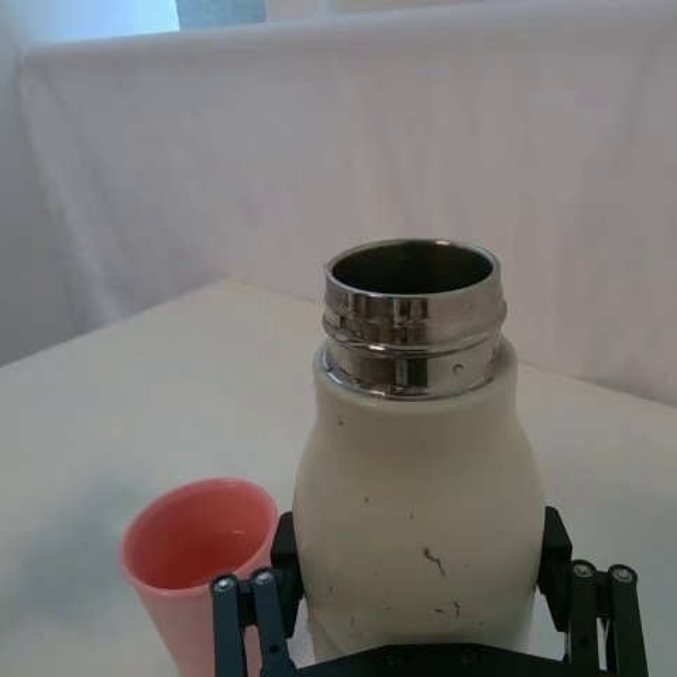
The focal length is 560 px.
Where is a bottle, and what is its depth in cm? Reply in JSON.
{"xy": [419, 494], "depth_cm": 12.3}
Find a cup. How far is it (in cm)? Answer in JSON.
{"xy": [206, 529], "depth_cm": 27.7}
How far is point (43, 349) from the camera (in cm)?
94.4
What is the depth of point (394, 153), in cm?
50.4
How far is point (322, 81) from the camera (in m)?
0.517
